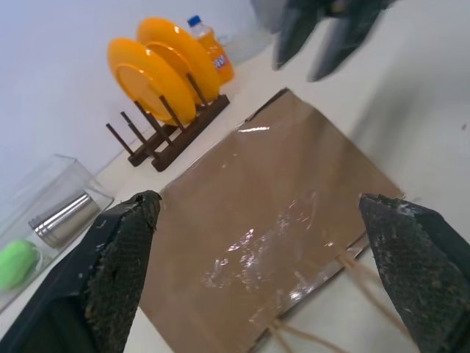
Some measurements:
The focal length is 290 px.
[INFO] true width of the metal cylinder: 57 mm.
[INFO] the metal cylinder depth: 449 mm.
